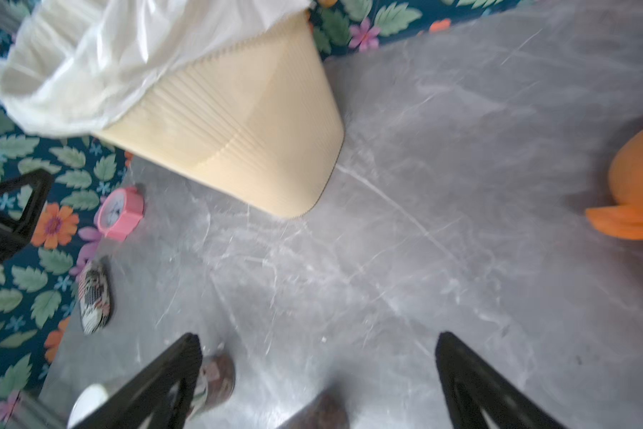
### Move the jaws to point at the blurred jars seen at (217, 375): how far each way (metres)? Digits only. Positive means right and down.
[-0.136, 0.262]

### Would the blurred jars seen at (217, 375) remain out ahead of the end effector after it moves 0.1 m forward? Reply YES or NO.
YES

